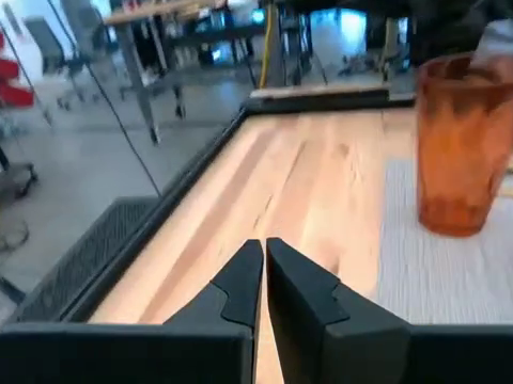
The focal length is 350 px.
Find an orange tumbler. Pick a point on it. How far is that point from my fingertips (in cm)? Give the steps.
Where the fingertips would meet: pixel (266, 256), depth ≈ 11.0 cm
Orange tumbler: pixel (477, 97), depth ≈ 26.5 cm
Forward = object depth - fingertip depth = 26.5 - 11.0 = 15.5 cm
Right of the fingertips ≈ 17.8 cm
Down from the fingertips ≈ -9.5 cm
Straight-line distance = √(forward² + right² + down²) = √(15.5² + 17.8² + (-9.5)²) = 25.4 cm
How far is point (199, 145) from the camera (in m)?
2.779
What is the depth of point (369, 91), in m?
0.686
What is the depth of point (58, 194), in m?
2.505
